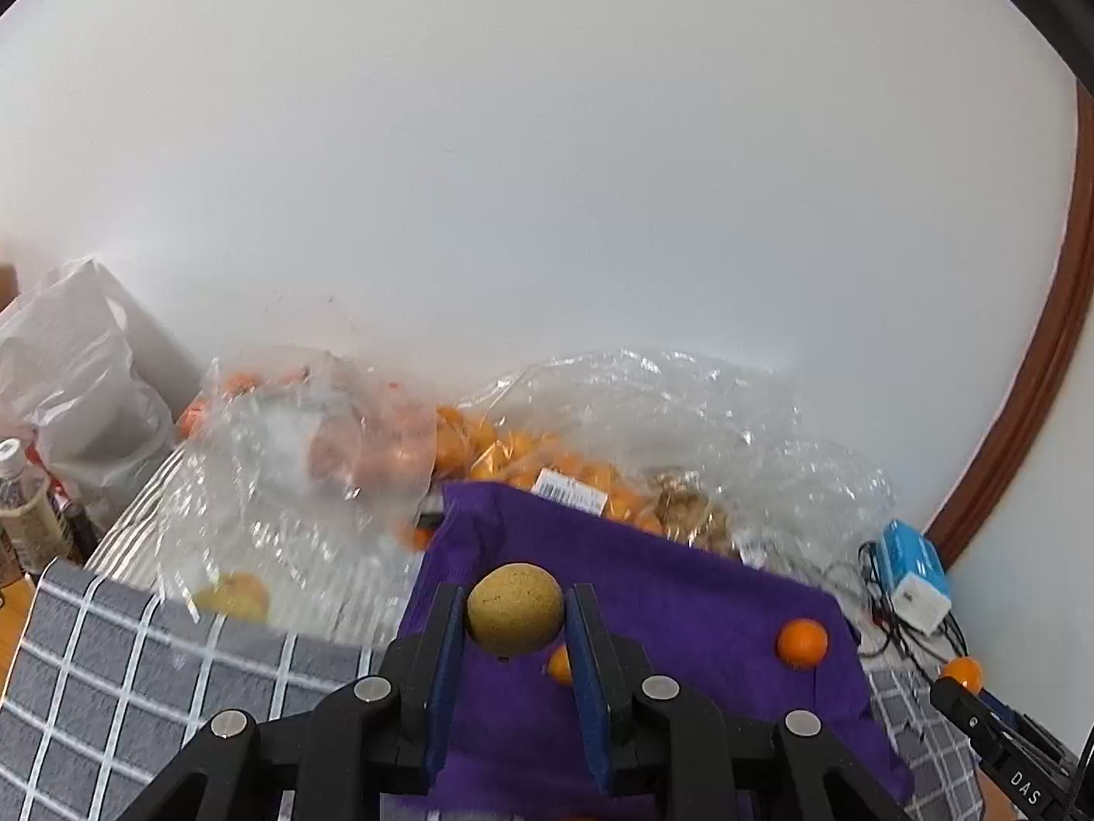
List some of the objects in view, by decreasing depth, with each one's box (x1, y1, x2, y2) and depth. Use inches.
1. clear plastic bag: [436, 350, 894, 575]; 16.4 in
2. clear plastic bag: [158, 348, 435, 645]; 10.9 in

